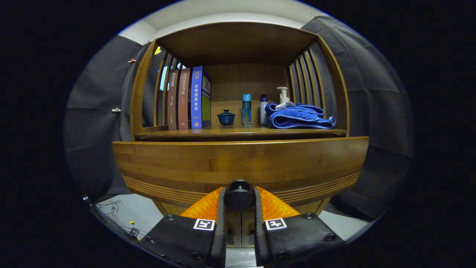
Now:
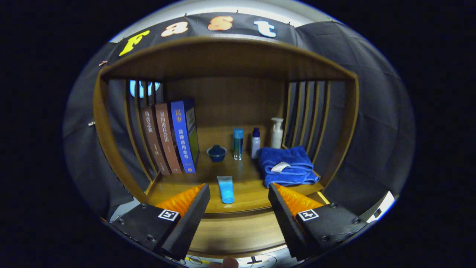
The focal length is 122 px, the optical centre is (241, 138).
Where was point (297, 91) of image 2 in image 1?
[296, 69]
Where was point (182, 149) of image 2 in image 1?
[193, 101]
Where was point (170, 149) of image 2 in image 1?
[184, 102]
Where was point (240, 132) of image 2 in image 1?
[247, 95]
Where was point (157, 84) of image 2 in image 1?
[184, 66]
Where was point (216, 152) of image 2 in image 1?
[226, 115]
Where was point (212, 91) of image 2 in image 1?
[226, 73]
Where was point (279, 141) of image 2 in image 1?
hidden
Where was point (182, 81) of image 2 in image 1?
[204, 67]
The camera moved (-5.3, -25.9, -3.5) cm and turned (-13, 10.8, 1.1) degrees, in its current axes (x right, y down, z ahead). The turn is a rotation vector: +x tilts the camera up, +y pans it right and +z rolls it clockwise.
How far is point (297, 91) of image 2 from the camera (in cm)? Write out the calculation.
In image 1: (296, 69)
Lens distortion: too large to triangulate
Estimated depth ≈ 40.9 cm
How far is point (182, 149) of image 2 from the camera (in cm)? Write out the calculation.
In image 1: (193, 101)
Lens distortion: too large to triangulate
Estimated depth ≈ 33.8 cm
